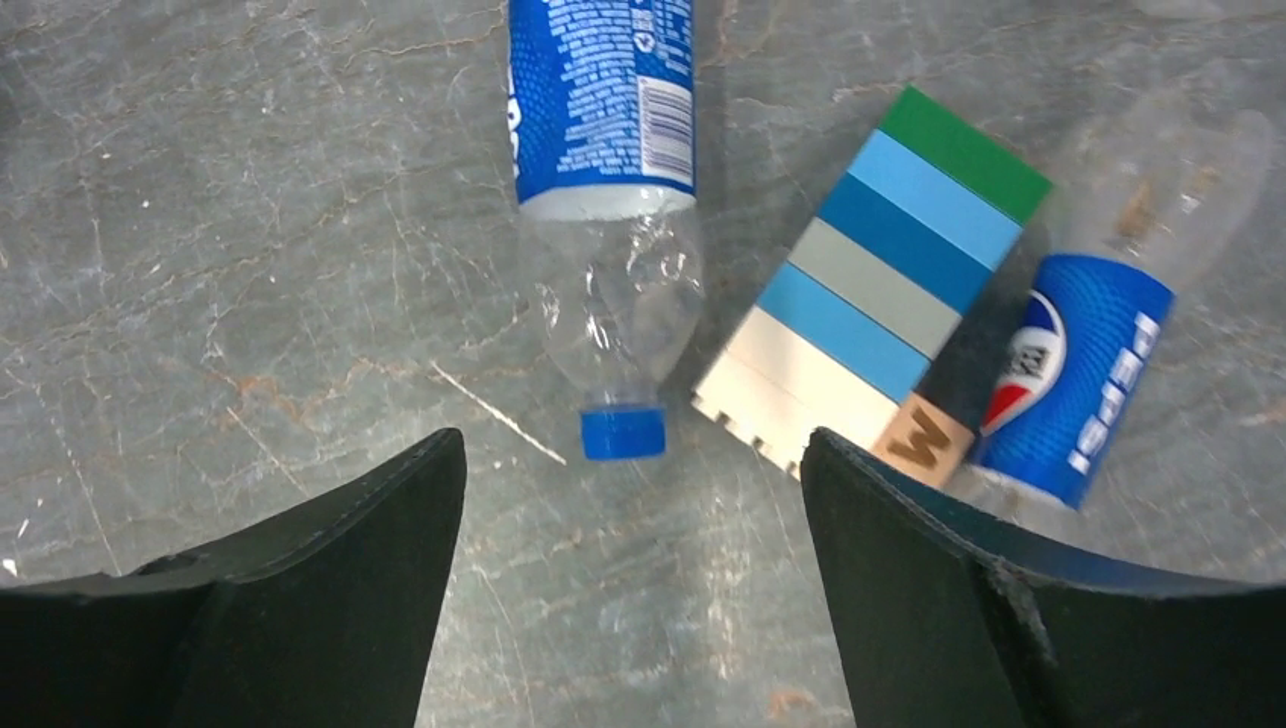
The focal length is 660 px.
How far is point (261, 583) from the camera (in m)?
0.068
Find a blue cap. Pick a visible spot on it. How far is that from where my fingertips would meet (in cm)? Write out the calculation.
Where the fingertips would meet: pixel (632, 440), depth ~ 15.0 cm
Blue cap: pixel (622, 431), depth ~ 22.4 cm
Ahead = object depth - fingertip depth = 22.4 - 15.0 = 7.4 cm
Right of the fingertips ~ -0.4 cm
Down from the fingertips ~ 0.5 cm
Straight-line distance = sqrt(ahead**2 + right**2 + down**2) = sqrt(7.4**2 + (-0.4)**2 + 0.5**2) = 7.4 cm
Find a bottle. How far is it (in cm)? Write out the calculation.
Pixel: (601, 52)
Edge pixels: (519, 232), (698, 224)
Span in pixels = sqrt((698 - 519)**2 + (232 - 224)**2) = 179 px
Actual span ~ 6.3 cm
Depth = focal length * actual span / span in pixels = 660 * 6.3 / 179 = 23.2 cm
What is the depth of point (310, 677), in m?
0.077
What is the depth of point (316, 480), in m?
0.273
